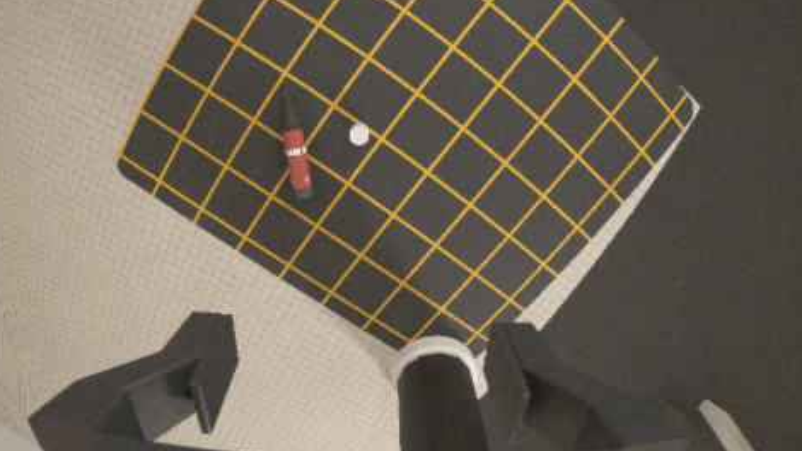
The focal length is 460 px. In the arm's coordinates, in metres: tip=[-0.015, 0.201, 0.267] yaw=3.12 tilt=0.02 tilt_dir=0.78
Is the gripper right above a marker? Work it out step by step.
Marker: pixel (296, 151)
Spot straight below the gripper: (372, 128)
Error right in the image ≈ -0.062 m
Error up in the image ≈ -0.016 m
Image right, in the arm's axes = (cos(yaw), sin(yaw)) = (cos(3.12), sin(3.12)) = (-1.000, 0.022)
Image up, in the arm's axes = (-sin(yaw), cos(yaw)) = (-0.022, -1.000)
Move = error right · image right + error up · image up = -0.062 · (-1.000, 0.022) + (-0.016) · (-0.022, -1.000) = (0.062, 0.015) m
Target = tip + move = (-0.015, 0.201) + (0.062, 0.015) = (0.047, 0.216) m
Length of the move = √(0.062² + 0.015²) = 0.064 m
Lined up (within 0.02 m)? 0.064 ≥ 0.02, so no
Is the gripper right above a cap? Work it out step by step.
Cap: pixel (359, 134)
Spot straight below the gripper: (372, 128)
Error right in the image ≈ -0.011 m
Error up in the image ≈ -0.001 m
Image right, in the arm's axes = (cos(yaw), sin(yaw)) = (cos(3.12), sin(3.12)) = (-1.000, 0.022)
Image up, in the arm's axes = (-sin(yaw), cos(yaw)) = (-0.022, -1.000)
Move = error right · image right + error up · image up = -0.011 · (-1.000, 0.022) + (-0.001) · (-0.022, -1.000) = (0.011, 0.001) m
Target = tip + move = (-0.015, 0.201) + (0.011, 0.001) = (-0.004, 0.202) m
Length of the move = √(0.011² + 0.001²) = 0.011 m
Lined up (within 0.02 m)? 0.011 < 0.02, so yes
